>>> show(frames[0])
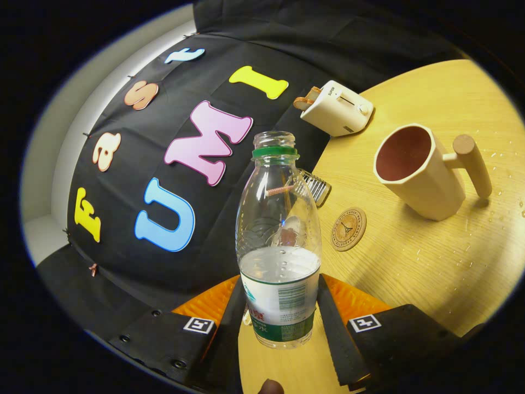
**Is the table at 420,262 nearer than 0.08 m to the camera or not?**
Nope.

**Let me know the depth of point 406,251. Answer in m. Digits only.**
0.166

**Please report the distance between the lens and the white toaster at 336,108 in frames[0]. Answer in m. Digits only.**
0.384

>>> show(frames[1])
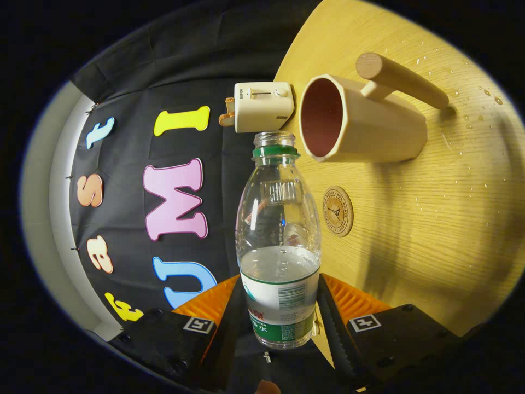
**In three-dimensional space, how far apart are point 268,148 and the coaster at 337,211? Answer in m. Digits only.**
0.218

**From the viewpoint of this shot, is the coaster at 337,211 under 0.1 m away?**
Nope.

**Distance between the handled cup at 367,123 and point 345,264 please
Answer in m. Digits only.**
0.254

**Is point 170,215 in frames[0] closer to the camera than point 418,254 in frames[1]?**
Nope.

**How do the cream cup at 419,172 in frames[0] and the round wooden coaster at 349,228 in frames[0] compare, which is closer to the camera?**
cream cup

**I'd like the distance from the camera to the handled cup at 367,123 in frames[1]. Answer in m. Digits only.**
0.095

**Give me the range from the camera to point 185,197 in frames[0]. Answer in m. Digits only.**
0.675

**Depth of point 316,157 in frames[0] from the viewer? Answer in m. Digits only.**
0.705

